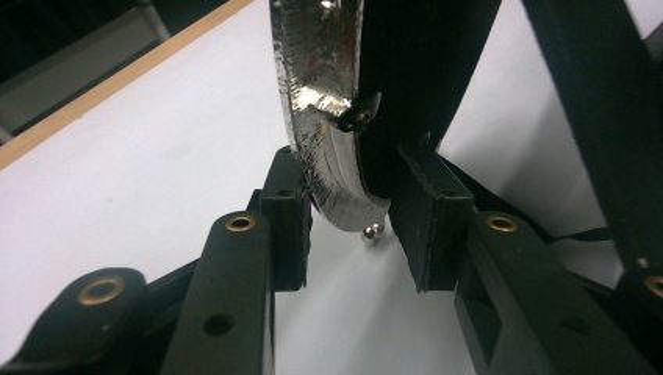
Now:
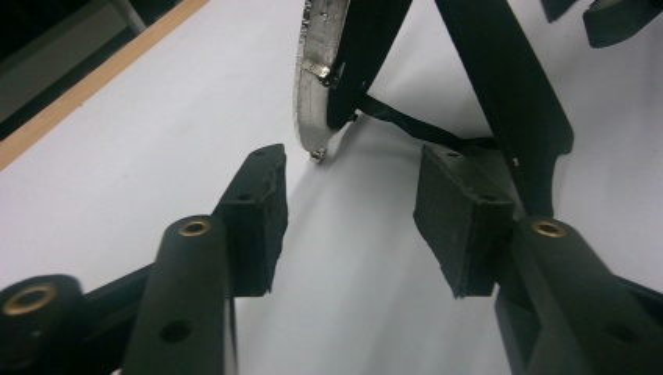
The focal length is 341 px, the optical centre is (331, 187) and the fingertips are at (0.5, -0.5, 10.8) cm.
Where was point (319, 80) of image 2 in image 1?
[333, 121]
